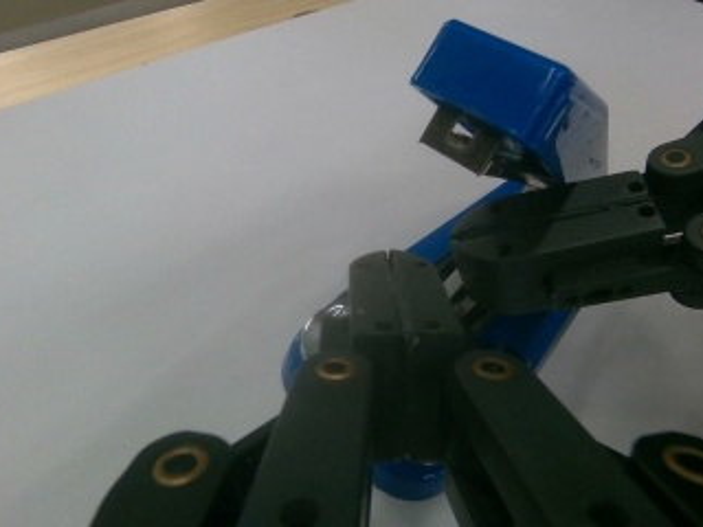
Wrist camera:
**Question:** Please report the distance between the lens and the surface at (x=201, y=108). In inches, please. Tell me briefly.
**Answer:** About 8.8 in from the camera.

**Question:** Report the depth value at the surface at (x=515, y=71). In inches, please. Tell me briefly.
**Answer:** Looks like 3.4 in.

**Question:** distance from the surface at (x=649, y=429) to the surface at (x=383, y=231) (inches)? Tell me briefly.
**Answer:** It comes to 4.2 in.

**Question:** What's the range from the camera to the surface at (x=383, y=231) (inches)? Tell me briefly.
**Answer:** That's 7.2 in.

